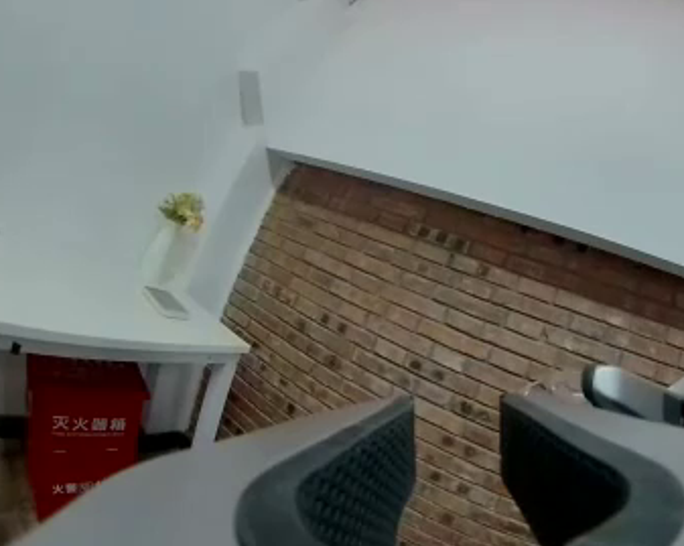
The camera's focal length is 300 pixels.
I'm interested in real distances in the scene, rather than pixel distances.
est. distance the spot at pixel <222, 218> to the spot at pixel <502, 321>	43.5 in
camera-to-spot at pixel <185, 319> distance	37.9 in
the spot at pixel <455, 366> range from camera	33.2 in
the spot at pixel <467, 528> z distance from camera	28.2 in
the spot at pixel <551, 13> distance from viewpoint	30.2 in
